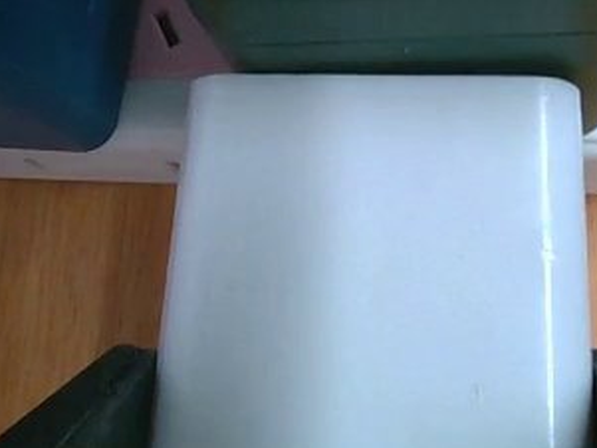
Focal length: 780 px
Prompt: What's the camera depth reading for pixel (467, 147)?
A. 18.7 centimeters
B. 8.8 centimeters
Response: B.

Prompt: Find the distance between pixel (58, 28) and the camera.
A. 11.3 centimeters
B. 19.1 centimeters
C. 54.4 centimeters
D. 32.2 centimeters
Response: A.

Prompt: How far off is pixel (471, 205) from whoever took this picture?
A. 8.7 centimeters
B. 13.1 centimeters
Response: A.

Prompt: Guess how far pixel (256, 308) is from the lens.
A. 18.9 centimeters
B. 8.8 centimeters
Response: B.

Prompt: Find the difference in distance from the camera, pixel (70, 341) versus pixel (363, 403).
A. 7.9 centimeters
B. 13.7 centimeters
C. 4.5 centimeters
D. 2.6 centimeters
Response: A.

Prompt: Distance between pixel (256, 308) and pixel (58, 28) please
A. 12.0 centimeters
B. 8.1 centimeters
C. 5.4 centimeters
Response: C.

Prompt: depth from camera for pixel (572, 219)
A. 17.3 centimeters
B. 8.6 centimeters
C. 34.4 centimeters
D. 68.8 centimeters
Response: B.

